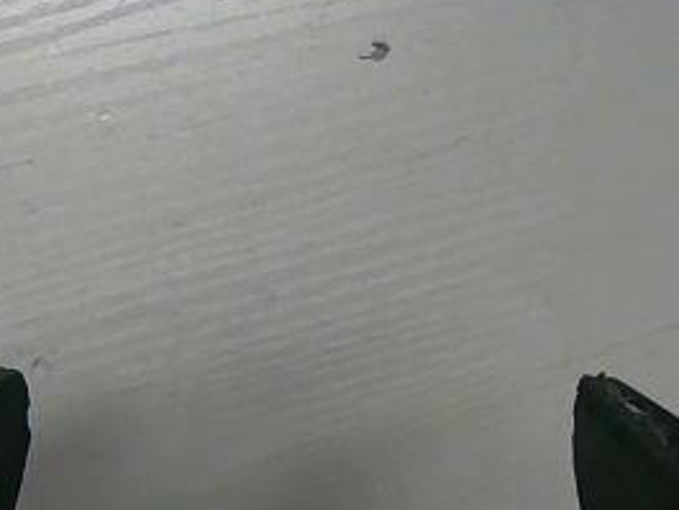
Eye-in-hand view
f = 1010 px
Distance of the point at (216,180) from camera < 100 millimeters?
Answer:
no
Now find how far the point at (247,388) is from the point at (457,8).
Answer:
About 103 millimeters apart.
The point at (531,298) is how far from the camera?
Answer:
Depth: 253 millimeters.
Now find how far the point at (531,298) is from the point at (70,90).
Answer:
121 millimeters
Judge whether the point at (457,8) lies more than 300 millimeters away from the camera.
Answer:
no
